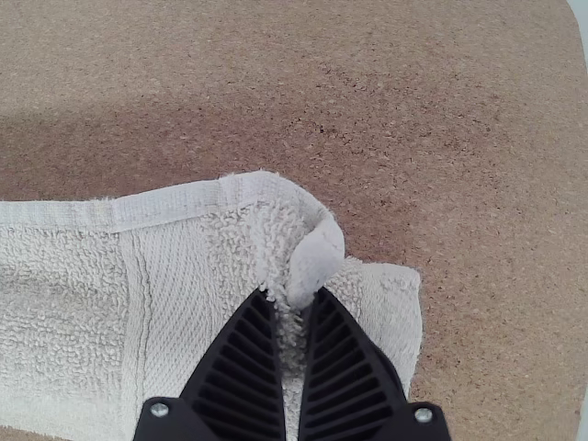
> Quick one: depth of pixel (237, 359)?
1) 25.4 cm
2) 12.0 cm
2)
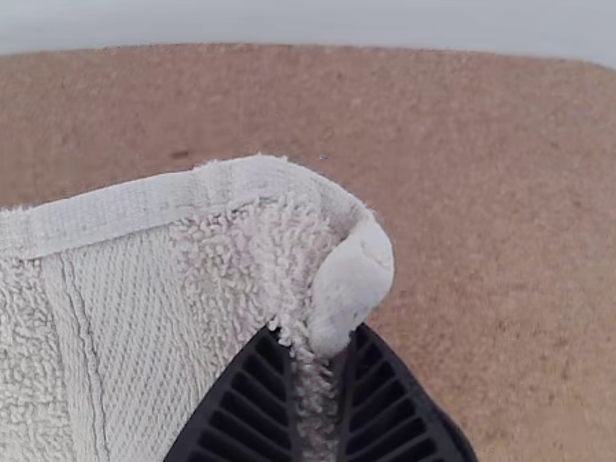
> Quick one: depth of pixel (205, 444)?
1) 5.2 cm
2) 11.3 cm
2)
